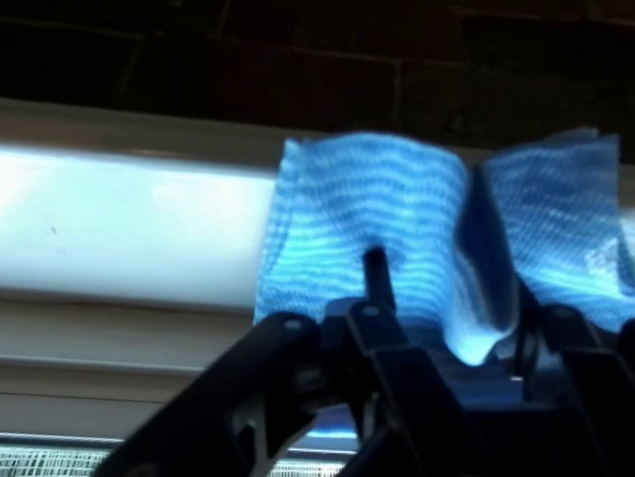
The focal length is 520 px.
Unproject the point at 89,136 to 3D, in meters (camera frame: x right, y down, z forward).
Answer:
(-0.060, -0.027, 0.141)

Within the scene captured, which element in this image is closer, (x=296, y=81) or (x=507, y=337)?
(x=507, y=337)

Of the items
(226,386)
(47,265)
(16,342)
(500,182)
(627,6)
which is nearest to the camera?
(226,386)

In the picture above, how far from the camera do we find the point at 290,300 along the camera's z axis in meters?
0.167

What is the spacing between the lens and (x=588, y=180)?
0.464 ft

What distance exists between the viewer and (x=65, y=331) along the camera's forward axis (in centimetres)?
20.9

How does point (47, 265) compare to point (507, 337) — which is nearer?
point (507, 337)

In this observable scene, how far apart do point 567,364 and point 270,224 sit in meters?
0.088

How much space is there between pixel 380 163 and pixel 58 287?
0.440 ft

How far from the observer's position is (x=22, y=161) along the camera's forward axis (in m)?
0.142

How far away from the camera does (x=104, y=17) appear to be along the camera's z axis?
20.4cm

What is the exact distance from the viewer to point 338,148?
0.453ft

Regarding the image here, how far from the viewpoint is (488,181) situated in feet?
0.463

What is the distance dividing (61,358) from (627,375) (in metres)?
0.195

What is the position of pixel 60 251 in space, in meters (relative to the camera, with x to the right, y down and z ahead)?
(-0.086, 0.004, 0.179)

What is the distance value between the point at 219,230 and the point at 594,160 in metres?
0.111

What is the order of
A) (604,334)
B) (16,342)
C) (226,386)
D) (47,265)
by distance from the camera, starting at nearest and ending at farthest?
(226,386), (604,334), (47,265), (16,342)

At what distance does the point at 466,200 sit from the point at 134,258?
11.1 centimetres

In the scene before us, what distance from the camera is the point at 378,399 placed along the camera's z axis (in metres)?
0.095

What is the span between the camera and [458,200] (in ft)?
0.468

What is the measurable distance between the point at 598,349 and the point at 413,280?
0.189 feet

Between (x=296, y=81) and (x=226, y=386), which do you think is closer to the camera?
(x=226, y=386)

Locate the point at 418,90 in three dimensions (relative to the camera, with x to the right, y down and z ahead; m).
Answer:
(0.039, -0.058, 0.201)
